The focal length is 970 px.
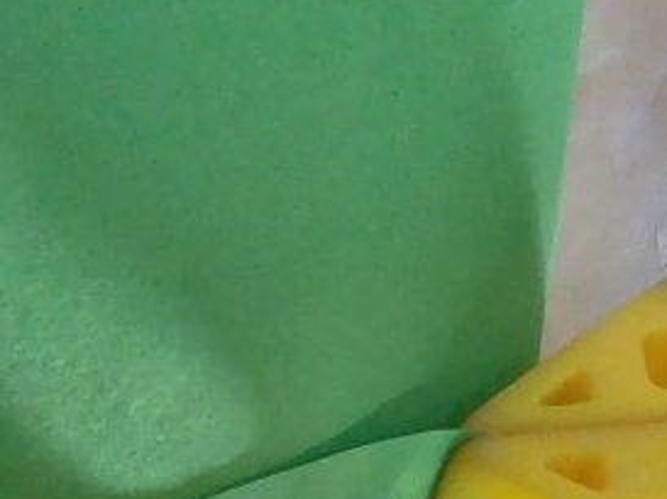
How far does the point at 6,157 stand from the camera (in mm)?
61

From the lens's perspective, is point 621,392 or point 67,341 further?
point 621,392

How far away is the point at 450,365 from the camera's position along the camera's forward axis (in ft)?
0.347

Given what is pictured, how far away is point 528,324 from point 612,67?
34mm

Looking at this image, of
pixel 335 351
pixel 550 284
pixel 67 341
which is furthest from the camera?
pixel 550 284

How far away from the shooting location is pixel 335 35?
8.2cm

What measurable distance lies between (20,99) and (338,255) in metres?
0.035

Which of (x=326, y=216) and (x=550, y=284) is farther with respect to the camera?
(x=550, y=284)

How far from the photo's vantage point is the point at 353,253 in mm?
89

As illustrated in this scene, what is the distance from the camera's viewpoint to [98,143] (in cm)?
6.6

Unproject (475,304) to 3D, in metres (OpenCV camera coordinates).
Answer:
(0.016, 0.006, 0.107)

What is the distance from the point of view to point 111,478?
2.84 inches

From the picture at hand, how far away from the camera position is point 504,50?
102 millimetres

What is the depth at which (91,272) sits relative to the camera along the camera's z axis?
6.8 centimetres

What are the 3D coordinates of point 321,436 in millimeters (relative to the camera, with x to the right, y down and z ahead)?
(-1, 18, 91)

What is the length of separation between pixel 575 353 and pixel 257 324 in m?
0.044

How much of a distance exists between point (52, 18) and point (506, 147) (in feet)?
0.189

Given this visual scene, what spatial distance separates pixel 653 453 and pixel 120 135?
0.060 metres

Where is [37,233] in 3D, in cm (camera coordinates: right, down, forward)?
(-1.9, -0.1, 6.4)

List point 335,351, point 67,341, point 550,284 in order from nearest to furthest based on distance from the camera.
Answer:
point 67,341 → point 335,351 → point 550,284

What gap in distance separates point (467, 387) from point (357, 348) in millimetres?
22

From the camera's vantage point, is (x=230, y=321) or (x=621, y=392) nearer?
(x=230, y=321)

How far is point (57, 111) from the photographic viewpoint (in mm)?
63
